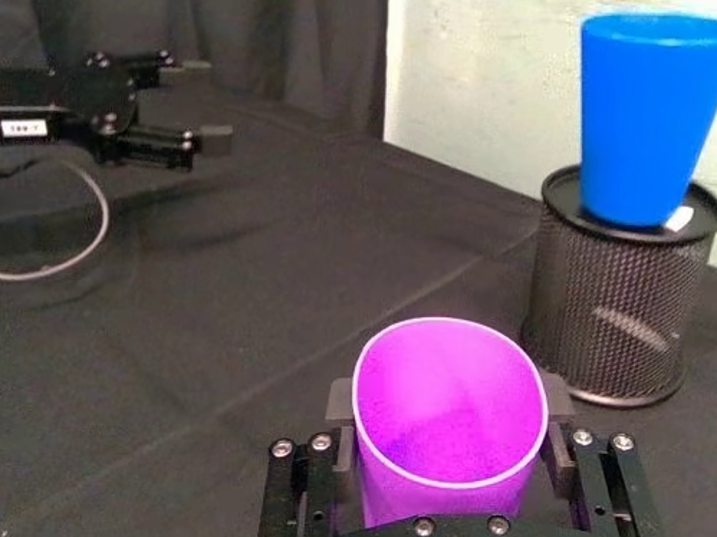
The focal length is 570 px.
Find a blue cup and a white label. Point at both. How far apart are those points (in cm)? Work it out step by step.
Blue cup: at (655, 69), depth ≈ 20.8 cm
White label: at (13, 128), depth ≈ 31.4 cm
Difference in the image plane ≈ 31.2 cm
Depth difference = 31.4 − 20.8 = 10.6 cm
Straight-line distance = √(difference in the image plane² + depth difference²) = √(31.2² + 10.6²) = 33.0 cm
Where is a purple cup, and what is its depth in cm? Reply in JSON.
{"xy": [449, 394], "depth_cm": 17.1}
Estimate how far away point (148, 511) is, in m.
0.222
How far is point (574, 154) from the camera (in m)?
0.805
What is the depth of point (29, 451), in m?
0.246
